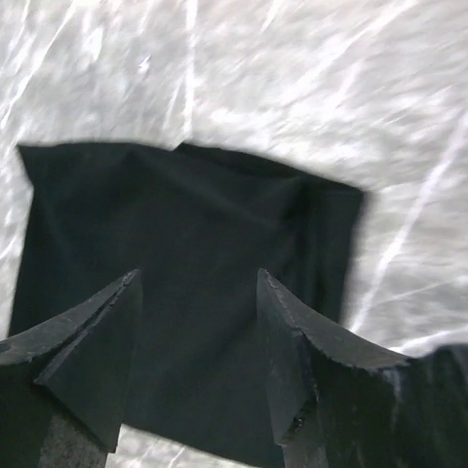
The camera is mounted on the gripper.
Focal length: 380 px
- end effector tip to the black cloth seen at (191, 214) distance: 6.1 inches
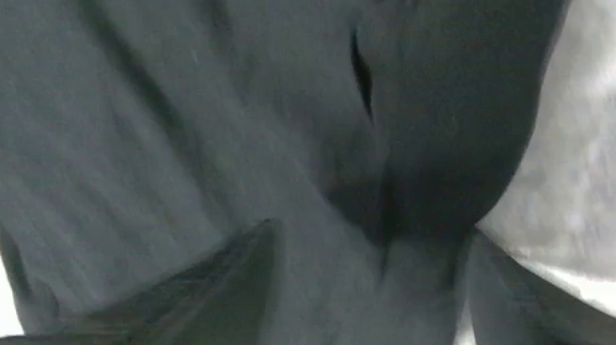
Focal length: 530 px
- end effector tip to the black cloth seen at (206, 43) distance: 2.9 inches
